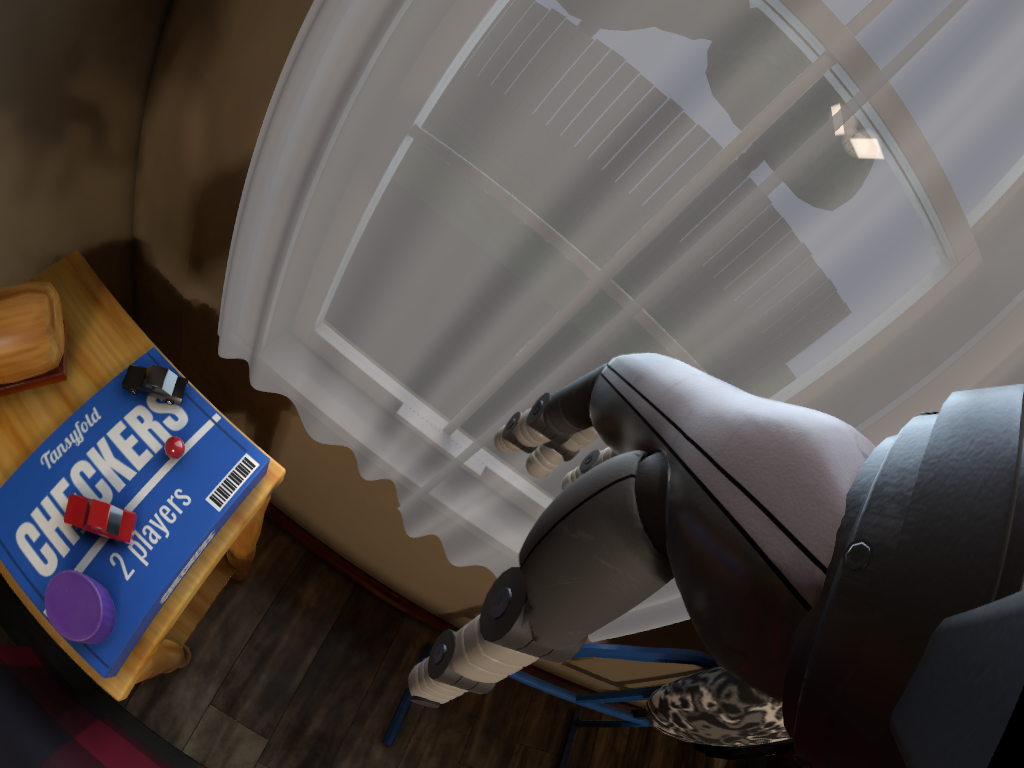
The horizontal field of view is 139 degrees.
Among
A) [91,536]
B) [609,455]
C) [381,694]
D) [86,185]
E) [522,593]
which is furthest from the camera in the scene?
[381,694]

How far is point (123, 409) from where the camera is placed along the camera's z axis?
0.29 m

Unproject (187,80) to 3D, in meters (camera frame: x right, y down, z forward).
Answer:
(-0.397, -0.371, 0.309)

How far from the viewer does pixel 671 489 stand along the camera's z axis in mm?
66

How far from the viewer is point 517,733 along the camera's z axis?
90.1 cm

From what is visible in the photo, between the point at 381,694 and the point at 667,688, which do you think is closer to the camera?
the point at 667,688

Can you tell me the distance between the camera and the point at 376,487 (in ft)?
2.10

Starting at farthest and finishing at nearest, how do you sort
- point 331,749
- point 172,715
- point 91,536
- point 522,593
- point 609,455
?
point 331,749 → point 172,715 → point 91,536 → point 609,455 → point 522,593

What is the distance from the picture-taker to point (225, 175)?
378mm

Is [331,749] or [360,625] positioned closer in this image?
[331,749]

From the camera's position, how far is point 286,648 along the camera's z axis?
2.421 feet

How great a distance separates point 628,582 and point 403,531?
0.70 metres

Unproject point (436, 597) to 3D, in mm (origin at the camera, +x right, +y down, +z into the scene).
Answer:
(-169, 479, 852)

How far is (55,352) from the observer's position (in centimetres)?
24.6

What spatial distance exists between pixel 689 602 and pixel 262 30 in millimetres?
525

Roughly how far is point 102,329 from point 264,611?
733 mm

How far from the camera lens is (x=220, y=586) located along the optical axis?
60.5cm

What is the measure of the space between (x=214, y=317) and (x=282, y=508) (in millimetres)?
507

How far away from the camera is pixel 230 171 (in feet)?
1.23

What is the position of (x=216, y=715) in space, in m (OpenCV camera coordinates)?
(-0.633, 0.710, 0.541)

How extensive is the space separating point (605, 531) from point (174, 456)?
0.40 metres

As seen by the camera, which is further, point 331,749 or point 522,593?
point 331,749

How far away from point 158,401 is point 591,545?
0.45m
